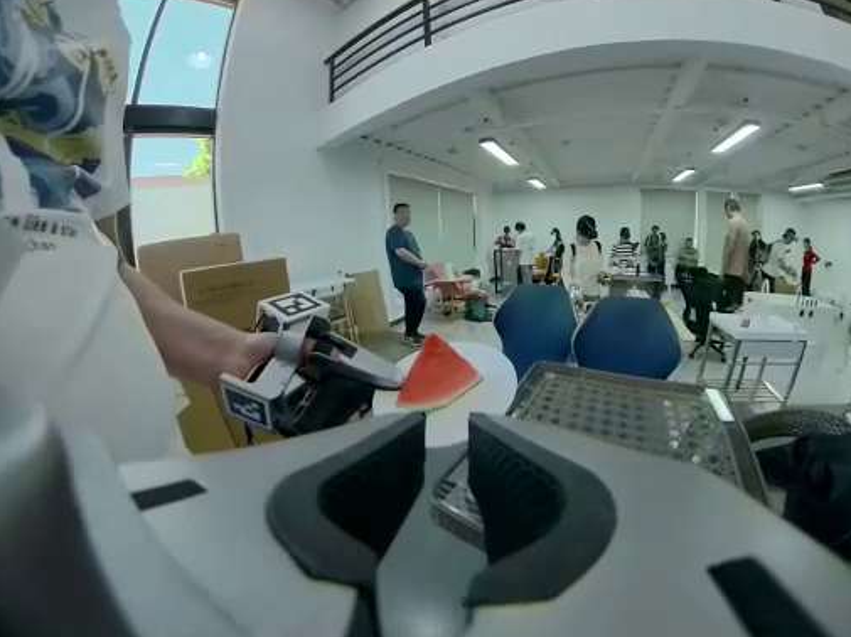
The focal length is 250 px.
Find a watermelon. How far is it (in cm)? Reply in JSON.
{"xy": [437, 374], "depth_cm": 23.9}
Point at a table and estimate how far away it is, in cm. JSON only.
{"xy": [637, 410], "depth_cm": 53.0}
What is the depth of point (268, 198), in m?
2.272
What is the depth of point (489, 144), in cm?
280.8
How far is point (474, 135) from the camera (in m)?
3.274
